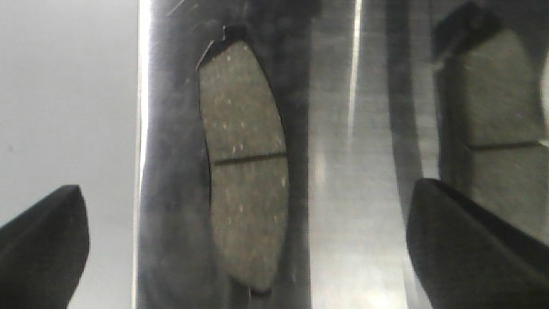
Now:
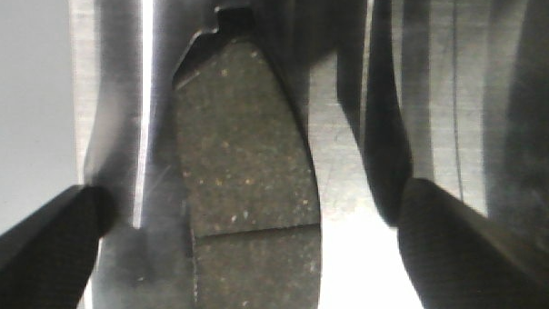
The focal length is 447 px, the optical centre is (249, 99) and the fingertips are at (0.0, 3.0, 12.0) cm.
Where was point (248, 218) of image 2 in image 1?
[243, 149]
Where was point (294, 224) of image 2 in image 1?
[271, 152]
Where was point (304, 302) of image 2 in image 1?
[278, 206]
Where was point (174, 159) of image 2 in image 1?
[196, 120]
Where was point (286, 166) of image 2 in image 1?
[265, 115]
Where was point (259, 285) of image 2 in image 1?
[250, 195]
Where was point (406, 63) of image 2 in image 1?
[336, 59]
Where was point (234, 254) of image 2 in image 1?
[234, 173]
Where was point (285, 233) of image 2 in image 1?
[266, 158]
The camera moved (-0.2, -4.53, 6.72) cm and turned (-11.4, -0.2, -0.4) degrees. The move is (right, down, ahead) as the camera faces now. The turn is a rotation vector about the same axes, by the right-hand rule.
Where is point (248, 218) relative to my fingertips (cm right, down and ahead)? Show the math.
Same point in image 1: (243, 149)
Lens distortion: small
With the camera's turn undone = (243, 149) rotated by (11.4, 0.2, 0.4) degrees = (245, 60)
Shift in y = 60 - 218 = -158 px
Pixels from centre = 60 - 99 = -39 px
Depth = (focal length × move down - pixels from centre × move ahead) / shift = (447 × (-4.53) - (-39) × 6.72) / (-158) = (-2024.91 - (-262.08)) / (-158) = -1762.83 / (-158) = 11.2 cm
Right of the camera = (x - centre x) × depth / focal length = (248 - 249) × 11.2 / 447 = 0.0 cm
Down from the camera = (y - centre y) × depth / focal length = (218 - 99) × 11.2 / 447 = 3.0 cm
From the fingertips = (right, down, depth) - fingertips = (0.0, 3.0, 11.2) - (0.0, 3.0, 12.0) = (0.0, 0.0, -0.8) cm
Is that point where the fingertips would close? yes
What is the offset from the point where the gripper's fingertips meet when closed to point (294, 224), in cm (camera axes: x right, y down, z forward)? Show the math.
Same point in image 1: (271, 152)
Lens distortion: small
With the camera's turn undone = (271, 152) rotated by (11.4, 0.2, 0.4) degrees = (272, 63)
Shift in y = 63 - 224 = -161 px
Pixels from centre = 63 - 99 = -36 px
Depth = (focal length × move down - pixels from centre × move ahead) / shift = (447 × (-4.53) - (-36) × 6.72) / (-161) = (-2024.91 - (-241.92)) / (-161) = -1782.99 / (-161) = 11.1 cm
Right of the camera = (x - centre x) × depth / focal length = (294 - 249) × 11.1 / 447 = 1.1 cm
Down from the camera = (y - centre y) × depth / focal length = (224 - 99) × 11.1 / 447 = 3.1 cm
From the fingertips = (right, down, depth) - fingertips = (1.1, 3.1, 11.1) - (0.0, 3.0, 12.0) = (1.1, 0.1, -0.9) cm
Is that point where the fingertips would close? yes
